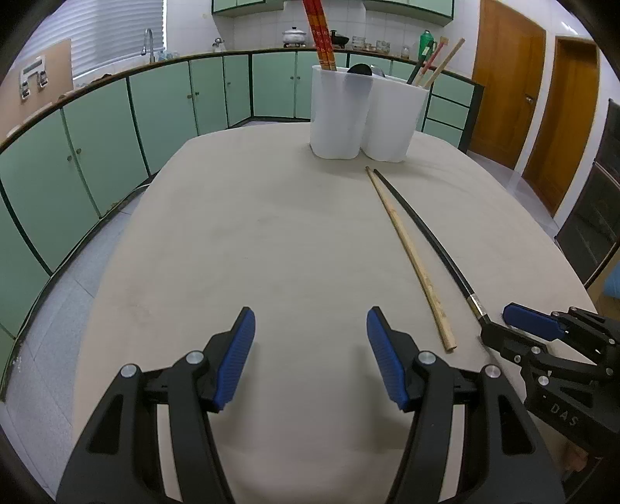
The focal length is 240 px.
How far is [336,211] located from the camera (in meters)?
0.22

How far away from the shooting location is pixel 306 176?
264mm

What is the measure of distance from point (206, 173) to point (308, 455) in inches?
11.99

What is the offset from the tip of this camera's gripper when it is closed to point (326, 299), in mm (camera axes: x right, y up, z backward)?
(10, 4, -24)

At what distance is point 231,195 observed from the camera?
0.770 feet

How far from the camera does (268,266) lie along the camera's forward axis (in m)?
0.17

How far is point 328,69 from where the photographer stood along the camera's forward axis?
0.675 ft

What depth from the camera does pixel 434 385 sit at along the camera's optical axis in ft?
0.20

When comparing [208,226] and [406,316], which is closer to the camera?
[406,316]

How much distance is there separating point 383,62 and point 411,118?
1.90 m

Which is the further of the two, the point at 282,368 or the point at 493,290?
the point at 493,290

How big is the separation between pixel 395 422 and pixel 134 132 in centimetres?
158.7

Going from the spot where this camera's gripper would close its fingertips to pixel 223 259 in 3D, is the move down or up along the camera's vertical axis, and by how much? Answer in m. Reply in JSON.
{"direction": "up", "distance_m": 0.030}

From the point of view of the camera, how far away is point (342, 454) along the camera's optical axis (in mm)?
88

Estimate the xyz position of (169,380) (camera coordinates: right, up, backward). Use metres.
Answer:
(-0.047, -0.042, -0.060)

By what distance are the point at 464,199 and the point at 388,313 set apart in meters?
0.21

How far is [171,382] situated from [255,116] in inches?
103.37

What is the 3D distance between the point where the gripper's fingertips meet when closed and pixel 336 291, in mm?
35

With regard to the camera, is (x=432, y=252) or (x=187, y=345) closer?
(x=187, y=345)

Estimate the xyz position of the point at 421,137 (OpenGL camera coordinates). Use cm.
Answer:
(22.3, 23.5, -40.6)

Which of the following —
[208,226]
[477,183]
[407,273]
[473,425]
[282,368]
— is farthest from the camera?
[477,183]

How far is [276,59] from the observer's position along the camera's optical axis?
5.425 feet

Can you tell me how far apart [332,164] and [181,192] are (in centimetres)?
18.8

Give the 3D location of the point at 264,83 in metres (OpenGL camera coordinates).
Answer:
(-0.465, 1.657, -1.869)

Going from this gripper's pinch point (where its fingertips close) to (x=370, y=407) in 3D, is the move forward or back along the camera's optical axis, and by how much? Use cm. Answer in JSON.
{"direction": "back", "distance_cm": 2.4}

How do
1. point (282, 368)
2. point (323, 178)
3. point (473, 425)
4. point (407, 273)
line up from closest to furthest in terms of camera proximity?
point (473, 425) → point (282, 368) → point (407, 273) → point (323, 178)

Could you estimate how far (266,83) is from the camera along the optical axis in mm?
1865
